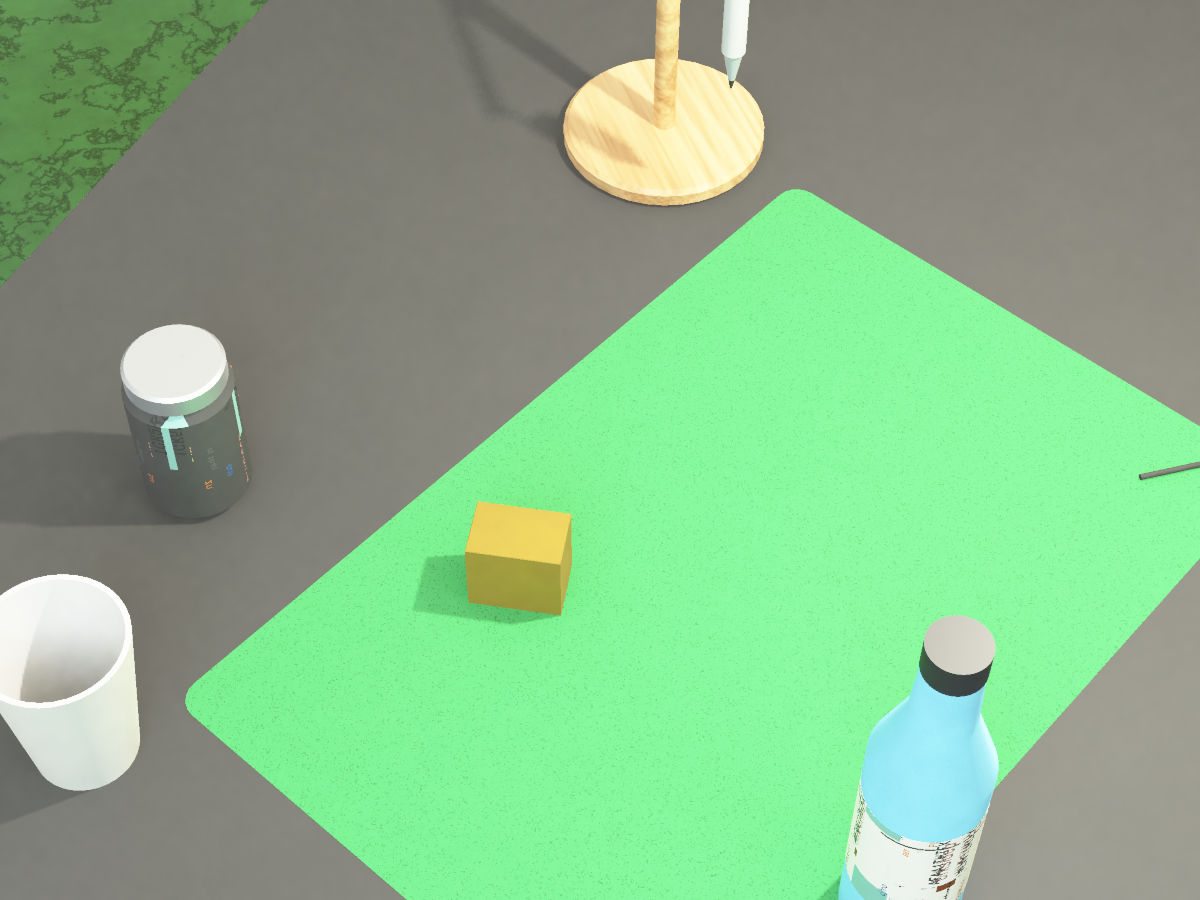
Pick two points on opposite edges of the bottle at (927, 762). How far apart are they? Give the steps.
Actual span ≈ 5.8 cm
Edge pixels: (866, 751), (996, 776)
Span in pixels = √((996 - 866)² + (776 - 751)²) = 132 px
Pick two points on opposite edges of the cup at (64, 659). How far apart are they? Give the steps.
Actual span ≈ 11.4 cm
Edge pixels: (58, 575), (75, 789)
Span in pixels = √((75 - 58)² + (789 - 575)²) = 215 px
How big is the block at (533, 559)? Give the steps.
Actual span ≈ 5.8 cm
Edge pixels: (465, 550), (571, 565)
Span in pixels = √((571 - 465)² + (565 - 550)²) = 107 px
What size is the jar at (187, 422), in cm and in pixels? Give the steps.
Actual span ≈ 11.4 cm
Edge pixels: (163, 326), (210, 515)
Span in pixels = √((210 - 163)² + (515 - 326)²) = 195 px
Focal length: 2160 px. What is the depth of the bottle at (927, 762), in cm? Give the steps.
Distance = focal length × actual span / span in pixels = 2160 × 5.8 / 132 = 94.9 cm
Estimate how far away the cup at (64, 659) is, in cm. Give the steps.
Distance = focal length × actual span / span in pixels = 2160 × 11.4 / 215 = 114.5 cm
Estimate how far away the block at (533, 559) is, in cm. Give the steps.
Distance = focal length × actual span / span in pixels = 2160 × 5.8 / 107 = 117.1 cm
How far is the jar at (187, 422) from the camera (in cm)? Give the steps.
Distance = focal length × actual span / span in pixels = 2160 × 11.4 / 195 = 126.3 cm
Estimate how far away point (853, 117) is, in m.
1.447
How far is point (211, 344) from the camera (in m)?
1.175
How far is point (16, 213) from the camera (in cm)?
252.9
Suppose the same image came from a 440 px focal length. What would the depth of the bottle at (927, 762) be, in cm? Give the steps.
Distance = focal length × actual span / span in pixels = 440 × 5.8 / 132 = 19.3 cm
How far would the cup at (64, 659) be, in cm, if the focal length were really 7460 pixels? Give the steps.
Distance = focal length × actual span / span in pixels = 7460 × 11.4 / 215 = 395.6 cm
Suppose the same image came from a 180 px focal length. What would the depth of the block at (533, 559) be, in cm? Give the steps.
Distance = focal length × actual span / span in pixels = 180 × 5.8 / 107 = 9.8 cm
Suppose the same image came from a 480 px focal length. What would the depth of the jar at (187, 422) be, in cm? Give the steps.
Distance = focal length × actual span / span in pixels = 480 × 11.4 / 195 = 28.1 cm
